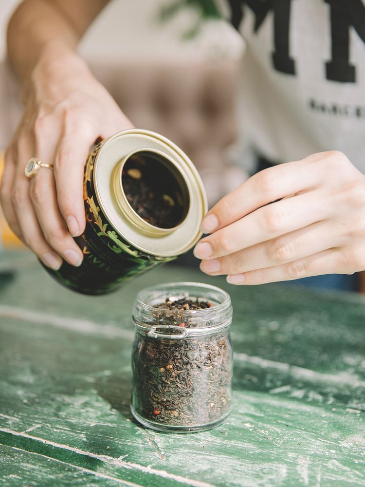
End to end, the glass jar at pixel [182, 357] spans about 10.3 centimeters.
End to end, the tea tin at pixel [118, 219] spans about 12.5 centimeters.
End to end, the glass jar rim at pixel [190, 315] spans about 7.0 centimeters.
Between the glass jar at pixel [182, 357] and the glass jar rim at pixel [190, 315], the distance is 2.9 centimeters.
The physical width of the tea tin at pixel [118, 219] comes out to 8.9 centimeters.
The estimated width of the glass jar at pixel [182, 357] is 6.9 centimeters.
